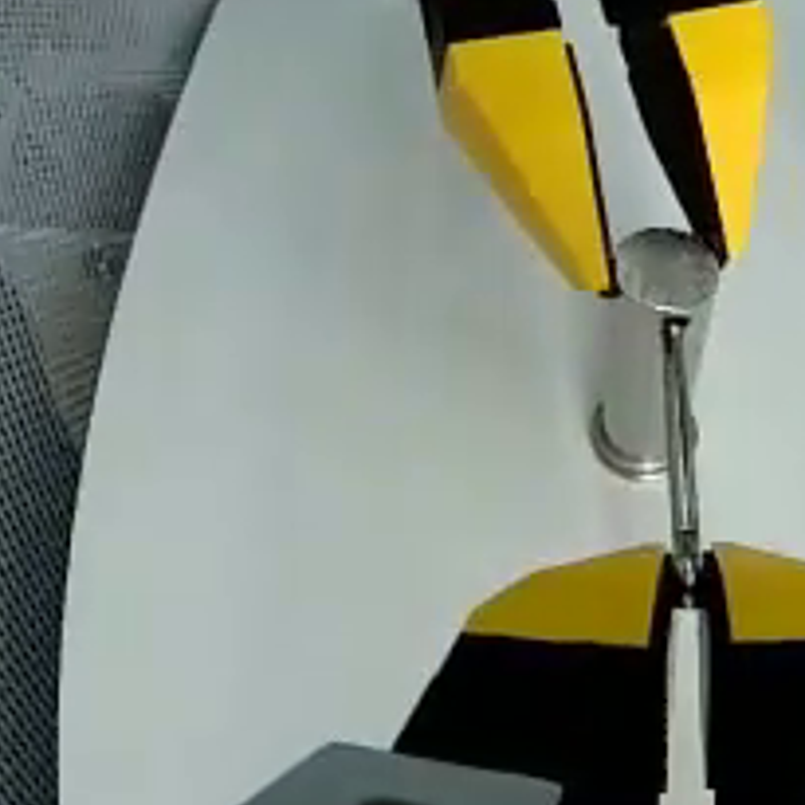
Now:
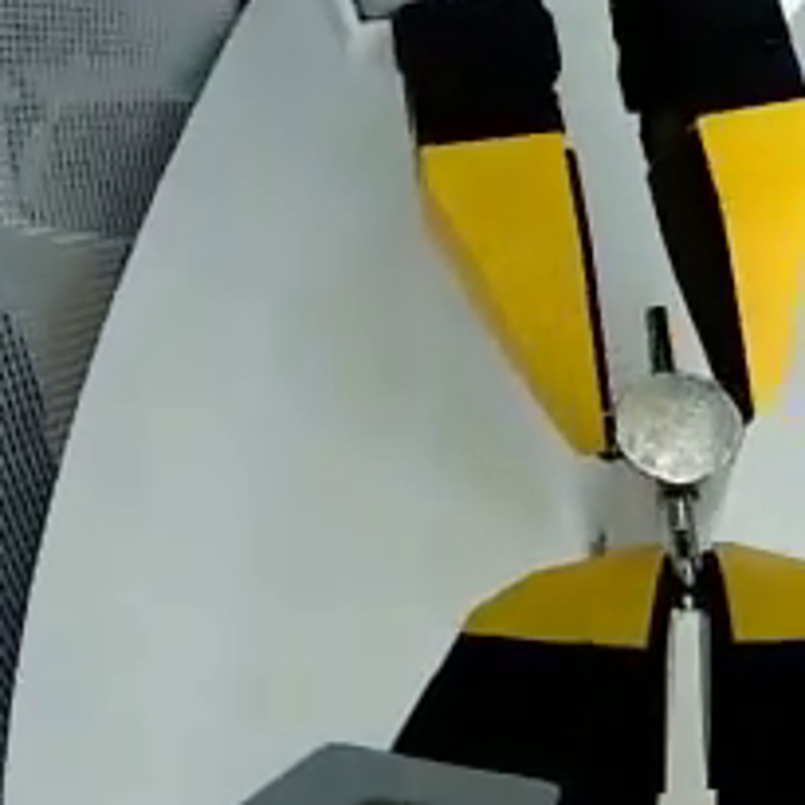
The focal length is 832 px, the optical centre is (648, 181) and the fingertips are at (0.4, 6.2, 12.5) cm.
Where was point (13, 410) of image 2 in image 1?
[27, 385]
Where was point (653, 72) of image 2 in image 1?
out of view
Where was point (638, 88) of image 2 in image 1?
[615, 6]
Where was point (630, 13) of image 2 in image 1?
out of view
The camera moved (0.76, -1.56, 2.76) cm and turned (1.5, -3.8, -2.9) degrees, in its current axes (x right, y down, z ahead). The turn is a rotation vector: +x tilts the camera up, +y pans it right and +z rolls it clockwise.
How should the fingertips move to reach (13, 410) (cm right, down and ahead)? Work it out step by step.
Same point in image 1: (27, 385)
Lens distortion: too large to triangulate
Estimated depth ≈ 18.3 cm
Right of the camera ≈ -18.5 cm
Down from the camera ≈ 6.7 cm
Offset = (right, down, depth) - fingertips = (-18.5, 6.7, 18.3) - (0.4, 6.2, 12.5) = (-18.9, 0.5, 5.8) cm
Between the fingers? no
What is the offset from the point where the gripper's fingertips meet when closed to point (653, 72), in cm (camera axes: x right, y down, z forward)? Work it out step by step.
Same point in image 1: out of view, so can't triangulate
Estimated depth ≈ 13.1 cm
Right of the camera = (x - centre x) × depth / focal length = (653 - 648) × 13.1 / 832 = 0.1 cm
Down from the camera = (y - centre y) × depth / focal length = (72 - 181) × 13.1 / 832 = -1.7 cm
Offset = (right, down, depth) - fingertips = (0.1, -1.7, 13.1) - (0.4, 6.2, 12.5) = (-0.3, -7.9, 0.6) cm
Between the fingers? no
